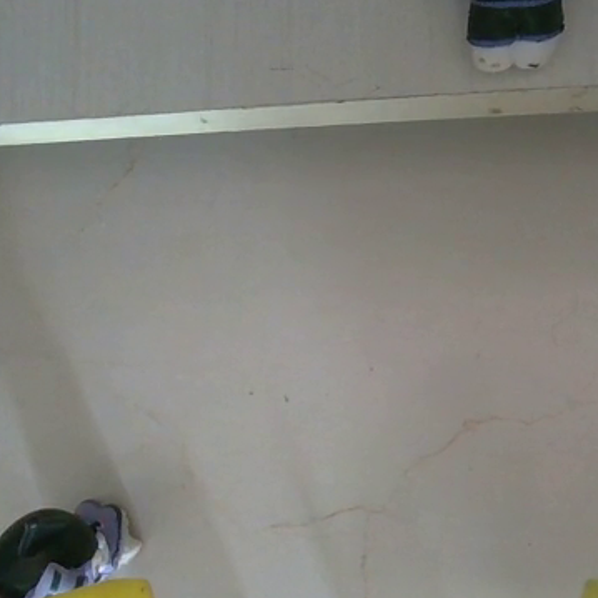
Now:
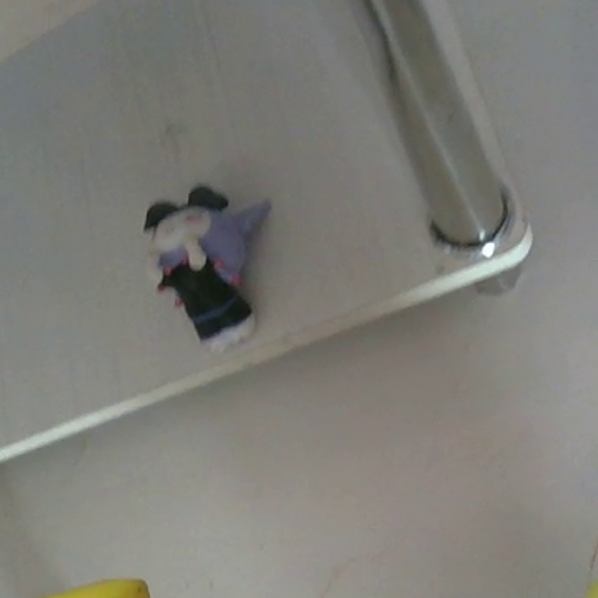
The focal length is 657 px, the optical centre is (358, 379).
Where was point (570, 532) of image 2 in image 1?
out of view
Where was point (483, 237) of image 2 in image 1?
out of view
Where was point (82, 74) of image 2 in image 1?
out of view
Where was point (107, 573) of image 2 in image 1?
[134, 349]
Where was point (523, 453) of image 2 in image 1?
out of view
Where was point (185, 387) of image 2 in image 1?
[392, 115]
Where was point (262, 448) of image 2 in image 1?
[402, 244]
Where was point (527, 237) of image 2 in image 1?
out of view
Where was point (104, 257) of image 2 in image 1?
out of view
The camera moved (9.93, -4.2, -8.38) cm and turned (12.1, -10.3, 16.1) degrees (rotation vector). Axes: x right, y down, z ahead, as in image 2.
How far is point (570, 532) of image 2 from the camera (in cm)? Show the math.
Same point in image 1: out of view, so can't triangulate
Estimated depth ≈ 26.9 cm
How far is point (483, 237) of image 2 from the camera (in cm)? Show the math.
Same point in image 1: out of view, so can't triangulate
Estimated depth ≈ 22.9 cm
